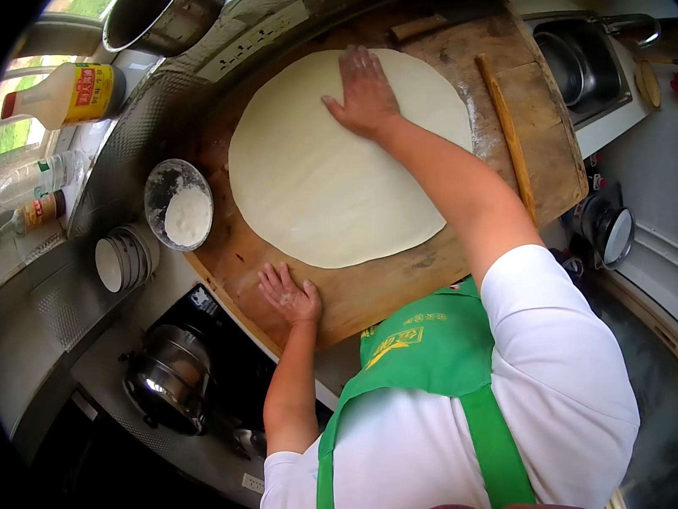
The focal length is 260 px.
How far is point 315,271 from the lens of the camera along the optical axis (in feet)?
1.867

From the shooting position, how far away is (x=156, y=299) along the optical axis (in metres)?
0.719

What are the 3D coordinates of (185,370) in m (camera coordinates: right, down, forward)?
(-0.440, 0.321, 0.592)

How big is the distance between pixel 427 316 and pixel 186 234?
0.502m

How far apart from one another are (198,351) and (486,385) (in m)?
0.744

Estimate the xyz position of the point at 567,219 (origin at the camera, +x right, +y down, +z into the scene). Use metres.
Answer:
(1.367, -0.212, 1.119)

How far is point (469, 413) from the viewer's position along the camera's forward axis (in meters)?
0.162

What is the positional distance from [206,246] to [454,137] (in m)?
0.581

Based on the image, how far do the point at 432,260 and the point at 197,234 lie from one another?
0.505m

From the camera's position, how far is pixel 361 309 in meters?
0.606

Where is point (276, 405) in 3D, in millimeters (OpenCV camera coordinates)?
(-111, 254, 382)

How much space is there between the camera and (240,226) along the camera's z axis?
1.747 feet

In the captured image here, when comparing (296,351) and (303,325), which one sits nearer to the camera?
(296,351)

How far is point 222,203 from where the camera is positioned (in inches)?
20.08

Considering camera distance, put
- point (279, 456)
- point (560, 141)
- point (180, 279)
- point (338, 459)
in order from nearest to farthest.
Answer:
point (338, 459) < point (279, 456) < point (560, 141) < point (180, 279)

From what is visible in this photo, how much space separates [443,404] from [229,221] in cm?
51.2

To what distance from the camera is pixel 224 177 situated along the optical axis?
1.594ft

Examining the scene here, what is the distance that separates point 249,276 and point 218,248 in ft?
0.321

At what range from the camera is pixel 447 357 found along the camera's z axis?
24.8 centimetres

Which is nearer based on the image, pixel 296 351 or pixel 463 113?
pixel 463 113

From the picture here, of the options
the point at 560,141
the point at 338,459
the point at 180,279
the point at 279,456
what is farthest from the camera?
the point at 180,279

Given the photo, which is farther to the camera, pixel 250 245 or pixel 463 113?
pixel 250 245

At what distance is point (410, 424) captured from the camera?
19.3 cm
